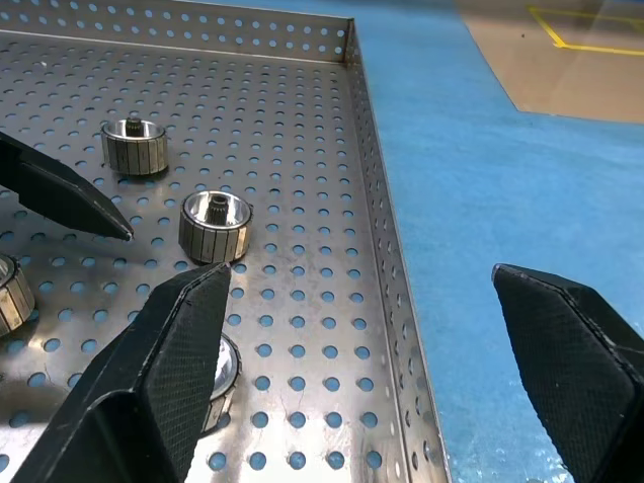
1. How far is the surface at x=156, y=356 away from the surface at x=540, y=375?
74 mm
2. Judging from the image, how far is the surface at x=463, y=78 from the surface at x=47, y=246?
379 mm
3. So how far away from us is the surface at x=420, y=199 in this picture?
265 mm
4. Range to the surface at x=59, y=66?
316 mm
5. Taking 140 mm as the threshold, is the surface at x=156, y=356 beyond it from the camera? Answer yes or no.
no
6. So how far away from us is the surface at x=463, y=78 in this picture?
395 mm
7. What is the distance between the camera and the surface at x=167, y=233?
221 mm
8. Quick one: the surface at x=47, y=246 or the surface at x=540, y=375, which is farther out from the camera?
the surface at x=47, y=246
